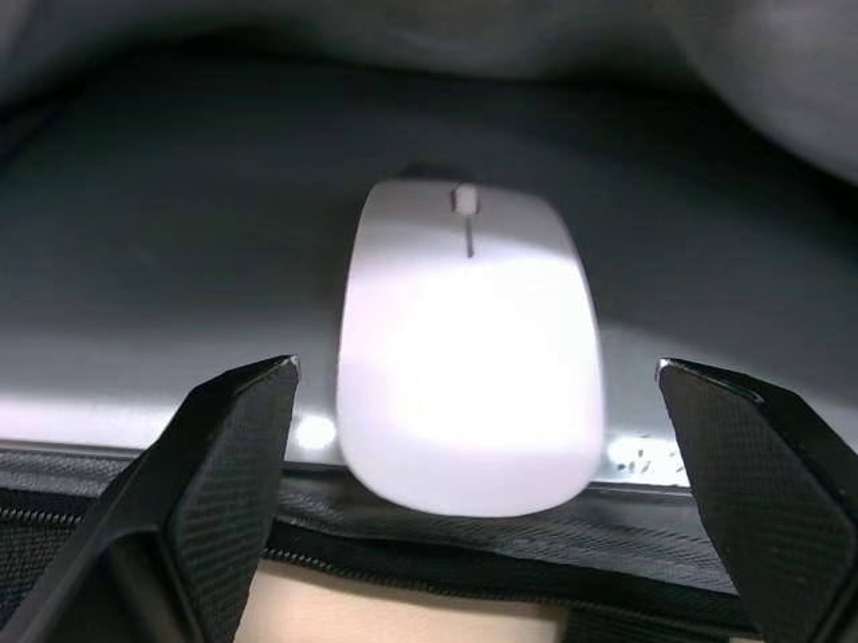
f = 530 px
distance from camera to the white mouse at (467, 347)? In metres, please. 0.114 m, roughly.
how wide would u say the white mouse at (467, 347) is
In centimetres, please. Around 5.7 cm across.
